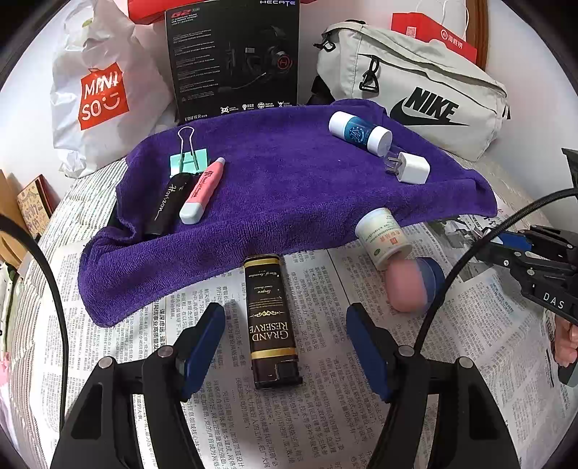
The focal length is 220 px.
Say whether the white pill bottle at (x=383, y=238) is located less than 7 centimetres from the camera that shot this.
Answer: No
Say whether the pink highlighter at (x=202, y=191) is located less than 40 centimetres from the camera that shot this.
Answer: Yes
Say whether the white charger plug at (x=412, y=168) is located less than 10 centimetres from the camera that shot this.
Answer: No
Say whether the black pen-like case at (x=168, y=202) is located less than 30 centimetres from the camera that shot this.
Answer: Yes
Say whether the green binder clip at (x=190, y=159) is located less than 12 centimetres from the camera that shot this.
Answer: No
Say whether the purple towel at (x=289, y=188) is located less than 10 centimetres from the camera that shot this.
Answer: No
